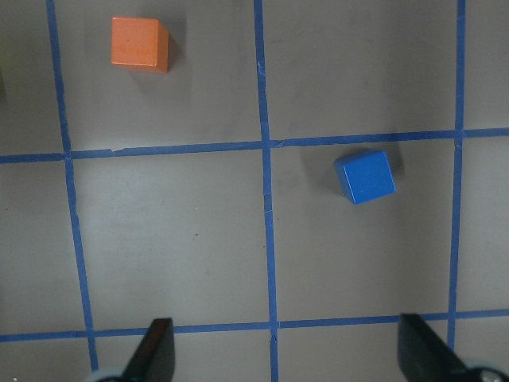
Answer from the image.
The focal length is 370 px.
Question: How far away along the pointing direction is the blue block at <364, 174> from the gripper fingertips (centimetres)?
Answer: Roughly 25.6 cm ahead of the tips.

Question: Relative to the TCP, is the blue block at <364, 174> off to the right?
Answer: yes

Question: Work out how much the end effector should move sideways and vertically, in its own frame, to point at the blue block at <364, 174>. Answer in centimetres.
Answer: Move 10.8 cm right and 5.3 cm up.

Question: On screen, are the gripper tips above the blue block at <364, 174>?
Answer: No.

